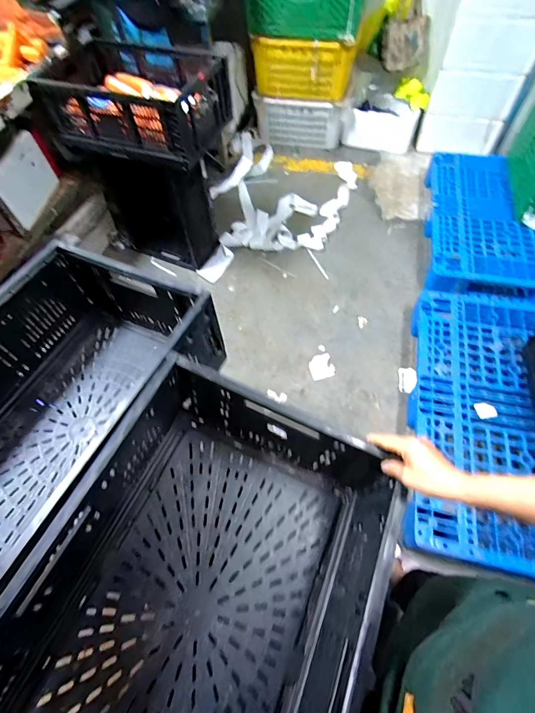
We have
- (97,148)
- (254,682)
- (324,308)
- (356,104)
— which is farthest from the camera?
(356,104)

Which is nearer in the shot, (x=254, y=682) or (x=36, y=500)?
(x=254, y=682)

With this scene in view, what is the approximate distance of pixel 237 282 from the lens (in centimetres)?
176.9

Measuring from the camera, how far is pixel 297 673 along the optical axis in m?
0.542

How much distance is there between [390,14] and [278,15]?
65.5 cm

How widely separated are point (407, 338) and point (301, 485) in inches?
41.78

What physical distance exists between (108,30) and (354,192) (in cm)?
137.4

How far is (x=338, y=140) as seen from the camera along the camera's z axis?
231.9 cm

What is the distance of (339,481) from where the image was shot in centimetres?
70.5

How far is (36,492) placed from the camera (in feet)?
2.299

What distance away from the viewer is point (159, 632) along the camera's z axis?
54.9 centimetres

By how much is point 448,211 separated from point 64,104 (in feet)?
5.675

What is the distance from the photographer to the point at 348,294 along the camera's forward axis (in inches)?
68.72

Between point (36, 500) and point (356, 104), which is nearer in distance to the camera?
point (36, 500)

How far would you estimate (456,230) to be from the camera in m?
1.691

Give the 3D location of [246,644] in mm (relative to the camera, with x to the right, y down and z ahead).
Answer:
(-33, 453, 556)

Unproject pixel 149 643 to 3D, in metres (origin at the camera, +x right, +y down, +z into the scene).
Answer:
(-0.179, 0.437, 0.539)

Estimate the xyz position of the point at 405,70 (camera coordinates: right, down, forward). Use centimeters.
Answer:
(83.5, -172.3, 213.3)

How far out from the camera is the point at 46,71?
1.321 metres

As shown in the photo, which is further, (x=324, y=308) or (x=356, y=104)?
(x=356, y=104)

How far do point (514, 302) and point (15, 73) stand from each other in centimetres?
210.9

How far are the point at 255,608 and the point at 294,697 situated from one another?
124 mm

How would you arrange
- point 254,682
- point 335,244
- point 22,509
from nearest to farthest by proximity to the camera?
1. point 254,682
2. point 22,509
3. point 335,244
